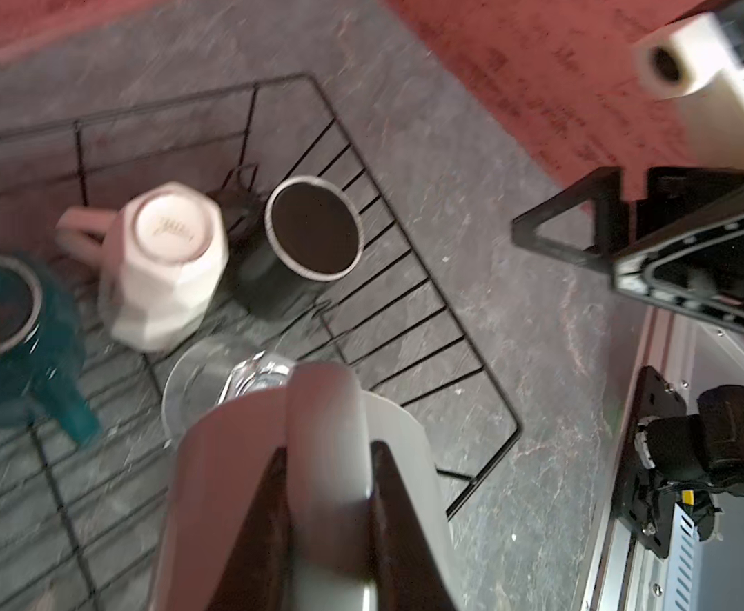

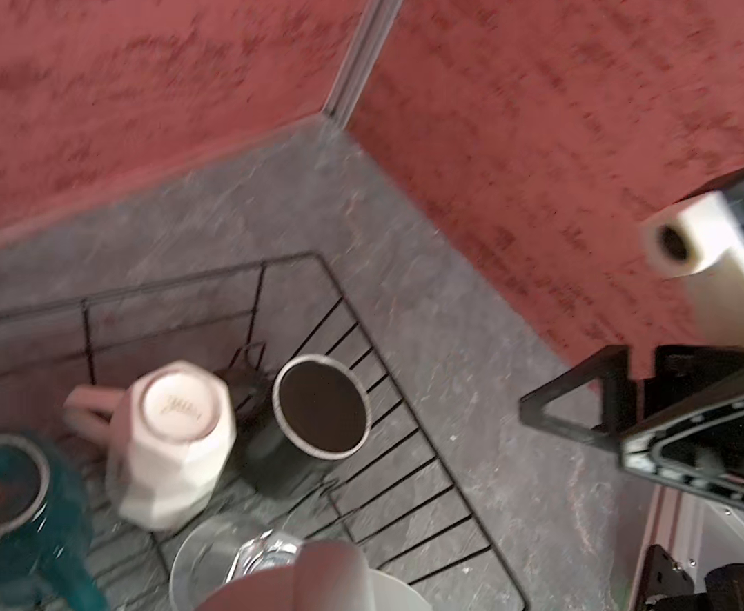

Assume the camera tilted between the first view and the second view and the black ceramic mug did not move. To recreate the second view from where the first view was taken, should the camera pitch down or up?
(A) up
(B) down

A

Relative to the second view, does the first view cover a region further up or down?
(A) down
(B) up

A

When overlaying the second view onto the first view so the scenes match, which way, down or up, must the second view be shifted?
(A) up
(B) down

A

